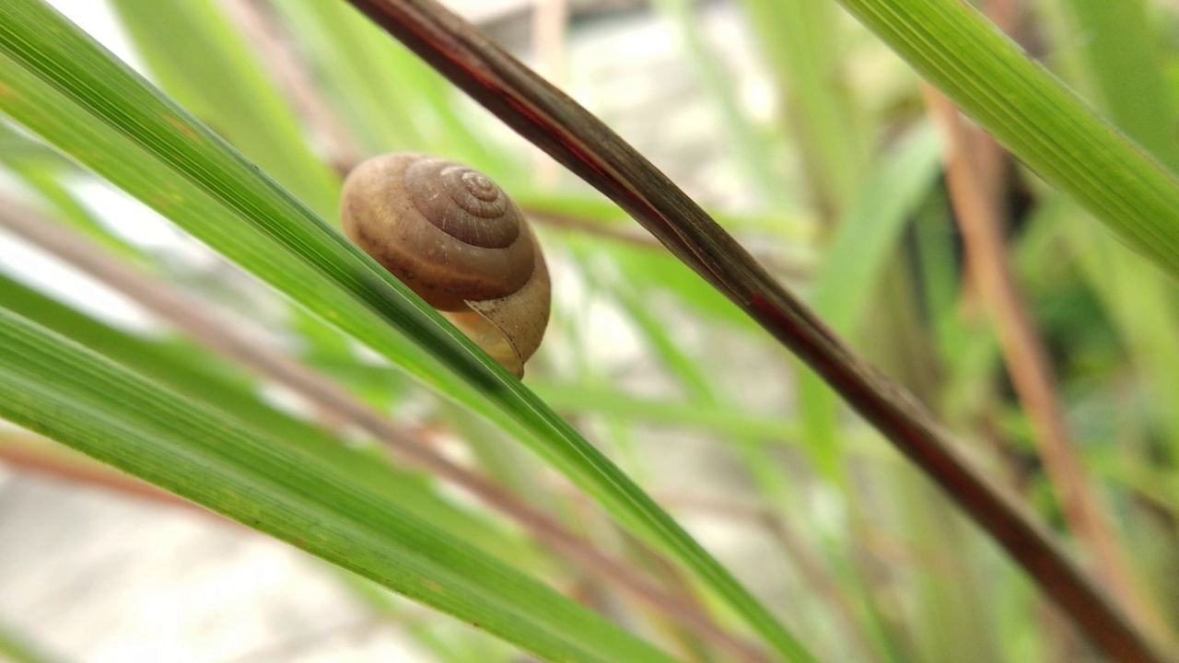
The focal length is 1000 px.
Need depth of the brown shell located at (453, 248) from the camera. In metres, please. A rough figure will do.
0.06 metres from the camera.
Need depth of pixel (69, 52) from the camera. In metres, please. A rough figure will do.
0.04 metres from the camera.
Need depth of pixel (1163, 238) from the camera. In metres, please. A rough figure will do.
0.05 metres from the camera.
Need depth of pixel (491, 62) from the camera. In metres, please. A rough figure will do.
0.04 metres from the camera.
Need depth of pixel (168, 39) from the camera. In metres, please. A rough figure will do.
0.08 metres from the camera.
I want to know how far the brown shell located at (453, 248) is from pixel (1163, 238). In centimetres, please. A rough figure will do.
About 4 centimetres, straight-line.
